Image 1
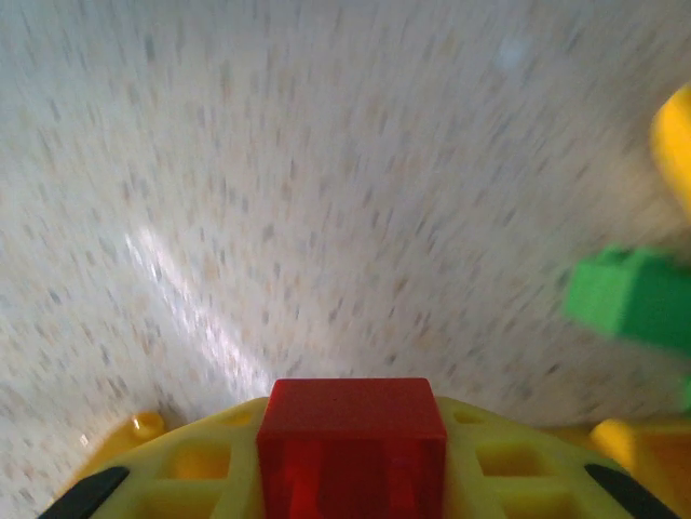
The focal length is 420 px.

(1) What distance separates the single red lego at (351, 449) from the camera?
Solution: It's roughly 6.7cm from the lens.
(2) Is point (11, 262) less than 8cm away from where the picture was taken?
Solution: no
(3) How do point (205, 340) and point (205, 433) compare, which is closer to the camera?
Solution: Point (205, 433) is closer to the camera.
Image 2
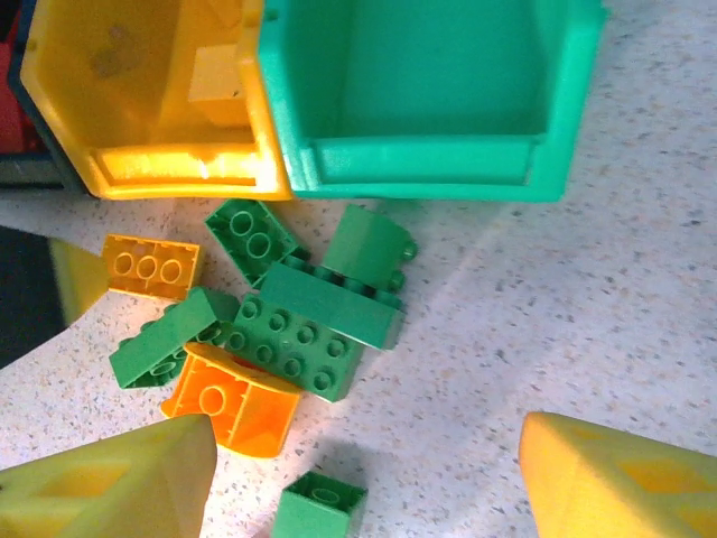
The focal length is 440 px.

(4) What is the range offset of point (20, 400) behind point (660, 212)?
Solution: Point (20, 400) sits 7.6cm further back.
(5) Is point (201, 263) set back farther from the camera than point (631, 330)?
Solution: yes
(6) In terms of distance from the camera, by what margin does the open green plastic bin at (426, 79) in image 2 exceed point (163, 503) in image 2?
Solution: Around 16.1cm deeper.
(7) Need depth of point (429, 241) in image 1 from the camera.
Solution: It's roughly 13.8cm from the lens.
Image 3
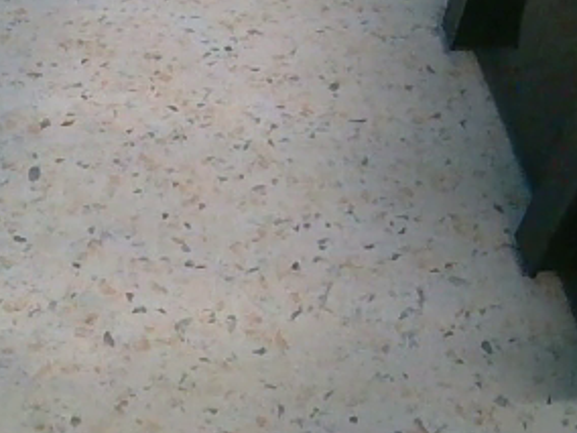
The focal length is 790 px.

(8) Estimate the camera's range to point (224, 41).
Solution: 25.9cm from the camera.
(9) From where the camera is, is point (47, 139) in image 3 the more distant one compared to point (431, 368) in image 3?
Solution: yes
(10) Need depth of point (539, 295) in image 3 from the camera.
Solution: Maybe 20.5cm.
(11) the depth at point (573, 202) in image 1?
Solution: Estimated at 13.3cm.
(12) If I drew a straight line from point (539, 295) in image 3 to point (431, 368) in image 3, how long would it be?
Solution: Just about 3.8cm.
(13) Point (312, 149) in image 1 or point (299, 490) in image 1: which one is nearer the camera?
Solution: Looks like point (299, 490) in image 1.
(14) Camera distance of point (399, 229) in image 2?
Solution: It's roughly 20.4cm from the lens.
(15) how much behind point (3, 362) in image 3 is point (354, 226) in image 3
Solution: Point (354, 226) in image 3 is farther by 3.6cm.
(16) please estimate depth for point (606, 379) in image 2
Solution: 19.0cm from the camera.
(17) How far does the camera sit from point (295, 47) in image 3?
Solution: Maybe 26.0cm.
